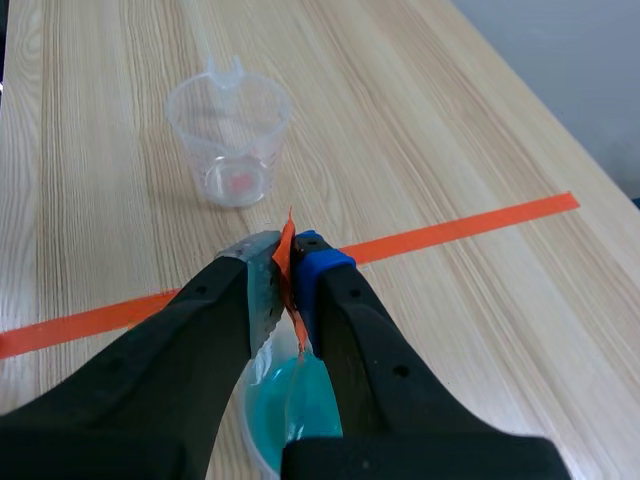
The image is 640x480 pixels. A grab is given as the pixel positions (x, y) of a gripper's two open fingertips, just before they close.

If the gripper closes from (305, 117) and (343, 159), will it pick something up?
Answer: No

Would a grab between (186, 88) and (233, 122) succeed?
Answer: Yes

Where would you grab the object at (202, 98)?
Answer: [[154, 129], [204, 129]]

